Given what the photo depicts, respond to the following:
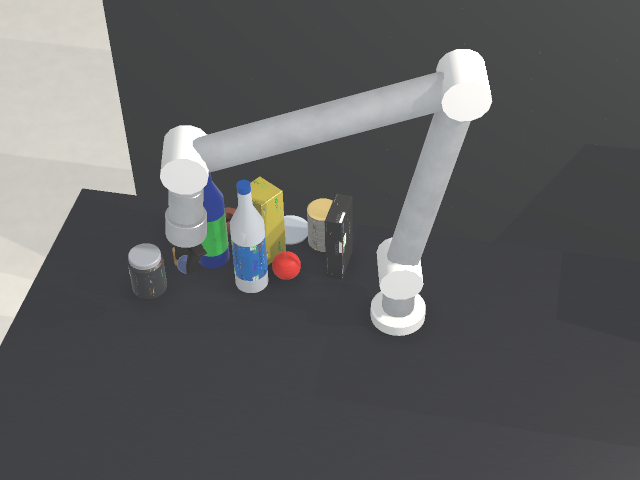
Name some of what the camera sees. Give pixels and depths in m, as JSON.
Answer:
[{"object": "jar", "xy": [147, 271], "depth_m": 2.632}, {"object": "box", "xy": [338, 236], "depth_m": 2.635}]

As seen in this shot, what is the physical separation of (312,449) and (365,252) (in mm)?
572

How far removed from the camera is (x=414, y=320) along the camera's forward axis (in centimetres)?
259.1

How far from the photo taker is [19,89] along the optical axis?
462.5 centimetres

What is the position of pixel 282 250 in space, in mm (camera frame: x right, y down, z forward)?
(-88, 25, 2784)

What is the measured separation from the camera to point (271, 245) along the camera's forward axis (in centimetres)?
273.7

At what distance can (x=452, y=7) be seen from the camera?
9.090ft

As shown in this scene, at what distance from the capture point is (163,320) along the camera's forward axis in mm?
2653

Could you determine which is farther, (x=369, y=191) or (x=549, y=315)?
(x=369, y=191)

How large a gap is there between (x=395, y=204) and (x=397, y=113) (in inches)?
41.91

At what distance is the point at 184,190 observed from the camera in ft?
7.53

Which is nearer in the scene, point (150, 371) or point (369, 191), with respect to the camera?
point (150, 371)

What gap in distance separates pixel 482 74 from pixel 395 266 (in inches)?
19.68

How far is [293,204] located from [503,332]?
919 millimetres

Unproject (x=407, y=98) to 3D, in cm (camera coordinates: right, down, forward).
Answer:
(16.2, -26.1, 218.3)

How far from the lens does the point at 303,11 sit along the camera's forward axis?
286.6 centimetres

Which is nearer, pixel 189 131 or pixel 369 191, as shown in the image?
pixel 189 131

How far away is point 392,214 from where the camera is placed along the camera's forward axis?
129.03 inches
